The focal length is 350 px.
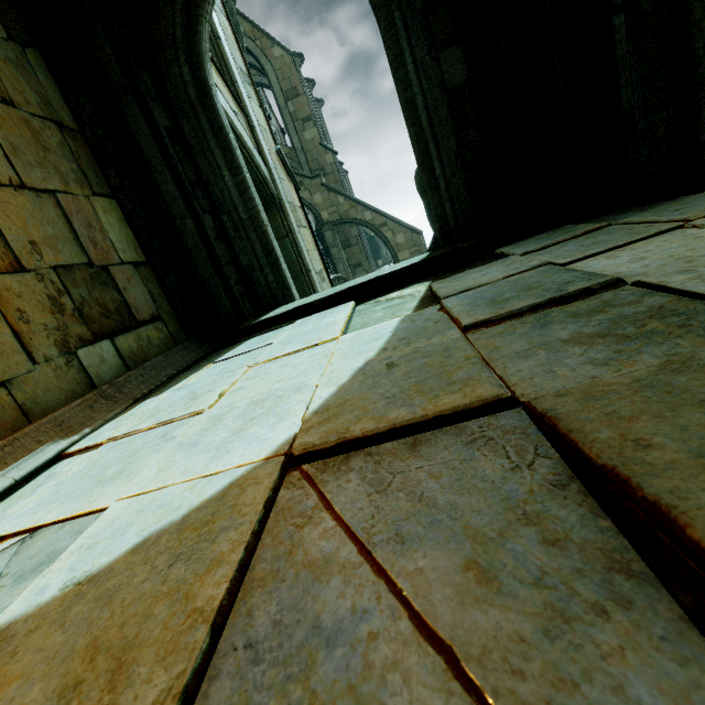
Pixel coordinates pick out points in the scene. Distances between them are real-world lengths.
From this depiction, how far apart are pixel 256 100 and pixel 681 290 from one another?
11.0 meters

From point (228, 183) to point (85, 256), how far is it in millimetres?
2245

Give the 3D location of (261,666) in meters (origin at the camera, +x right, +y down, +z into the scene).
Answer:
(-0.17, 0.57, 0.64)

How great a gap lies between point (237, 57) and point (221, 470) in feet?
36.6

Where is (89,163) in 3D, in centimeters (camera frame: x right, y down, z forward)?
(-293, -211, 393)

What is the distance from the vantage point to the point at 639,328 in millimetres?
1277

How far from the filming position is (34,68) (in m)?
3.61

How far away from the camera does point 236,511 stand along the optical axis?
3.51 feet

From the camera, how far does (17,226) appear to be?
9.61 feet

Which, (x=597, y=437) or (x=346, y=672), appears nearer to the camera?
(x=346, y=672)

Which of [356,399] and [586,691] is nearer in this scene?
[586,691]

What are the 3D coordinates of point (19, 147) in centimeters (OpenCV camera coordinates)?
(-300, -185, 317)

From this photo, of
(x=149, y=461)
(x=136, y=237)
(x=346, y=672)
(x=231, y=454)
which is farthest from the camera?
(x=136, y=237)

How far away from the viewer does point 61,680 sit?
73cm

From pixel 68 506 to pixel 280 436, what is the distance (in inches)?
41.9

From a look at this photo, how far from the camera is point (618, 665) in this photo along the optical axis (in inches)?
18.8

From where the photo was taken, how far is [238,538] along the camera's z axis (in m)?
0.95

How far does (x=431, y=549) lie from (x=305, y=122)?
98.1ft

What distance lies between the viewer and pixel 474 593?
632mm

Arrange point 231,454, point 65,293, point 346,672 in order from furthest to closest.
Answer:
point 65,293 > point 231,454 > point 346,672

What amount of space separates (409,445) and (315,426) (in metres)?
0.41

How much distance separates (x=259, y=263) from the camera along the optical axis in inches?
209

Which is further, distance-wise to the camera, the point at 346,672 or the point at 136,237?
the point at 136,237
